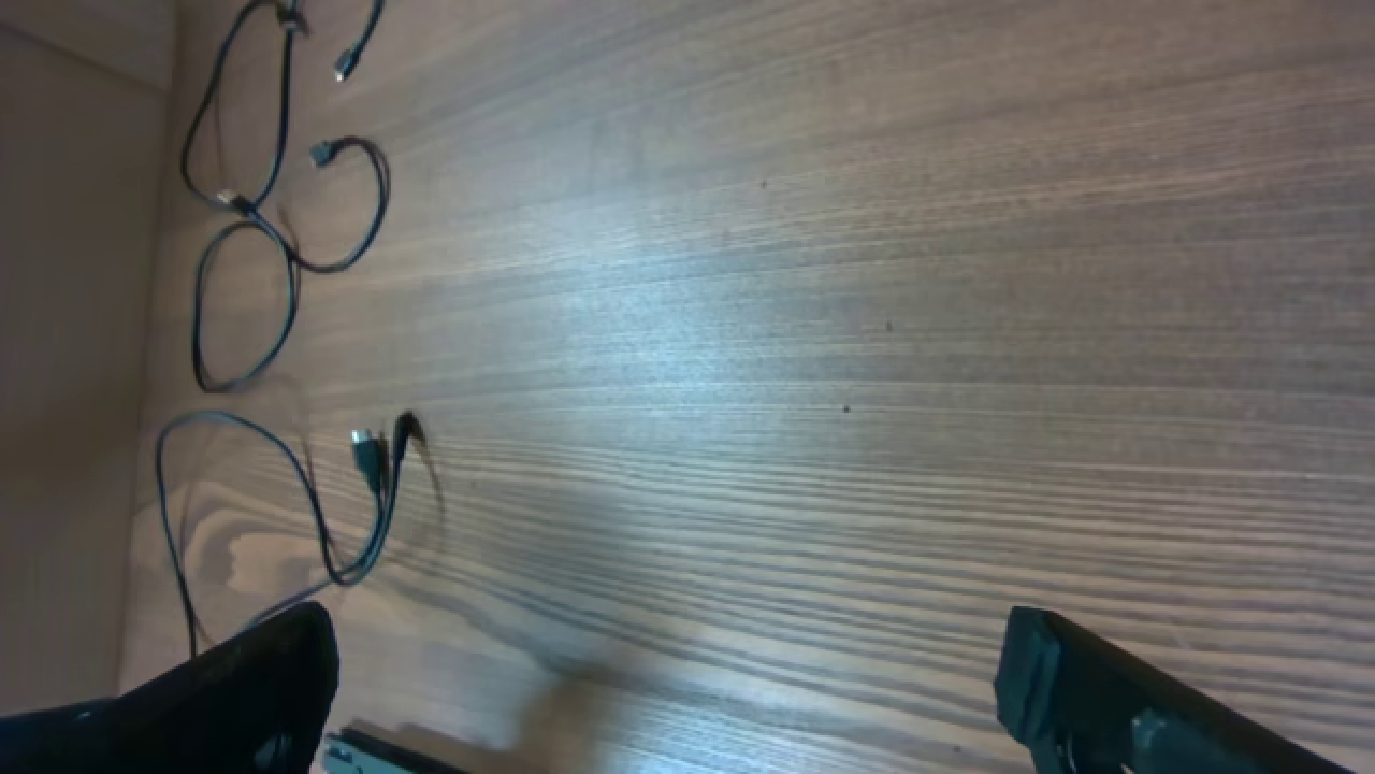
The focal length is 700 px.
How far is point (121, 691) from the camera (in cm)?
74.3
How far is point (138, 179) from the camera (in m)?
0.780
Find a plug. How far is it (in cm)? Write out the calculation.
Position in the image: (370, 450)
Endpoints: (369, 433), (369, 489)
Apparent span = 489 − 433 = 56 px
Real span ≈ 4.5 cm
Distance = focal length × real span / apparent span = 700 × 4.5 / 56 = 56.2 cm
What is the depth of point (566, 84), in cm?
49.1
